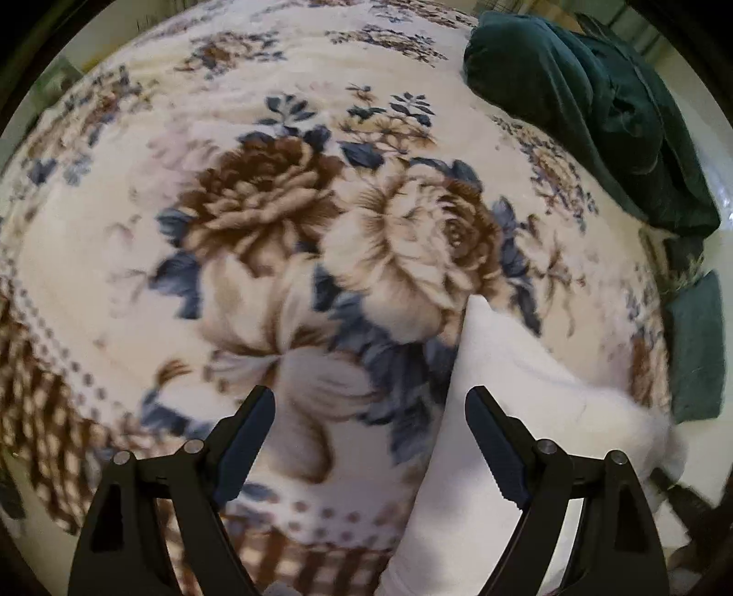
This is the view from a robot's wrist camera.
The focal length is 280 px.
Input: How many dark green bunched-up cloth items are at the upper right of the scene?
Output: Just one
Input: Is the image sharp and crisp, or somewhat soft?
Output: The image is somewhat soft, with fine details slightly blurred.
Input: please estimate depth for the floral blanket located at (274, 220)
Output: Around 20.6 centimeters.
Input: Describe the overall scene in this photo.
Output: A wide-angle view looks down on a cream surface covered in fabric printed with brown and cream flowers and blue leaves. A white cloth lies at the lower right, and a dark green cloth item is bunched up at the upper right. Black gripper parts are visible along the bottom edge.
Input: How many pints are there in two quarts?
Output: There are four pints in two quarts.
